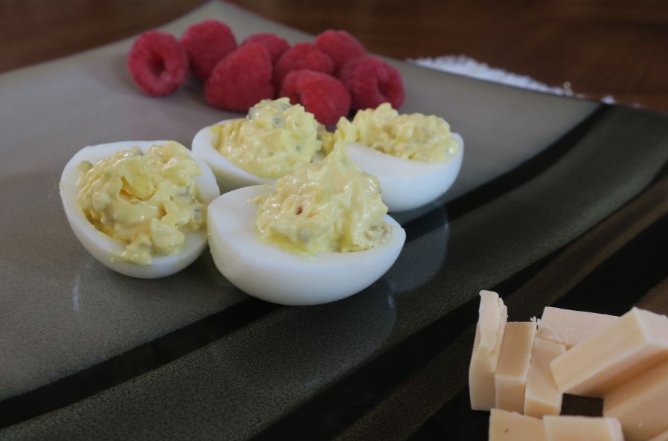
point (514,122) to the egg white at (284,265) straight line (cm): 16.1
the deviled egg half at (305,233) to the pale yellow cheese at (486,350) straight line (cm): 5.5
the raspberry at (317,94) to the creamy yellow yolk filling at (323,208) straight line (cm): 11.3
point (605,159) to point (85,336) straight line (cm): 19.6
